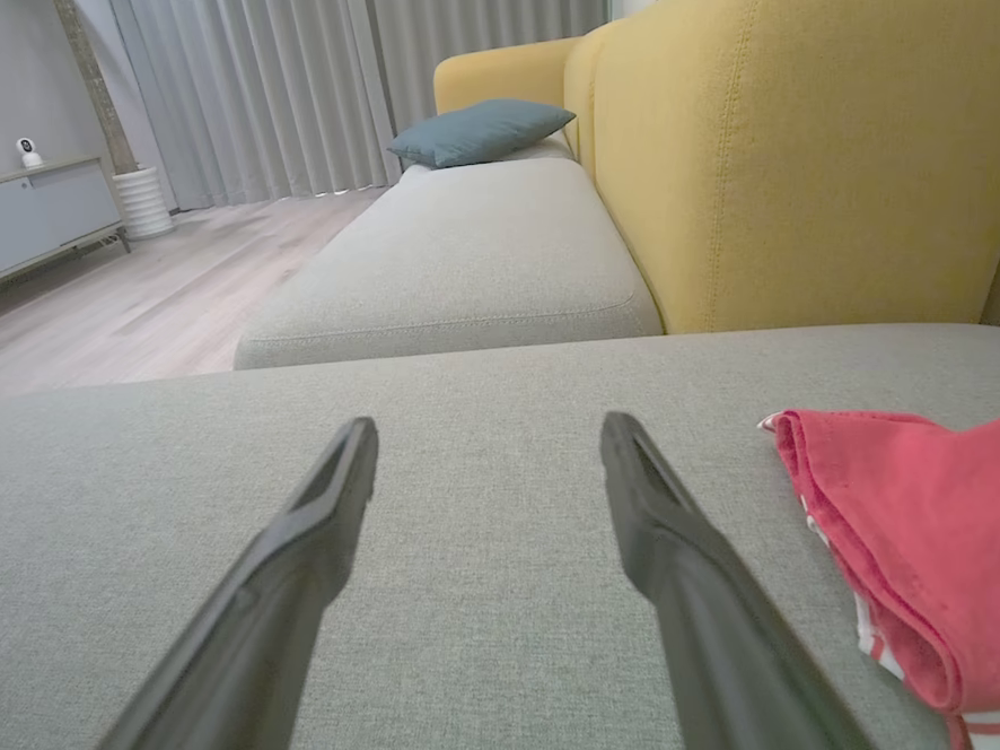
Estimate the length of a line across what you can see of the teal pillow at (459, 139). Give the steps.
Physical size ≈ 52.4 cm
Edge pixels: (402, 158), (559, 108)
Size in the image = √((559 - 402)² + (158 - 108)²) = 165 px
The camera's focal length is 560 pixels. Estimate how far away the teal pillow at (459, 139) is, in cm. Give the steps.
Depth = focal length · physical size / size in the image = 560 · 52.4 / 165 = 177.8 cm
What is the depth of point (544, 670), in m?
0.225
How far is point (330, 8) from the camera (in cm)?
326.0
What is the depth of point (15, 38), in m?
2.655
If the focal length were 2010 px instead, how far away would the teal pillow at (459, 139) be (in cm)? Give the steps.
Depth = focal length · physical size / size in the image = 2010 · 52.4 / 165 = 638.3 cm
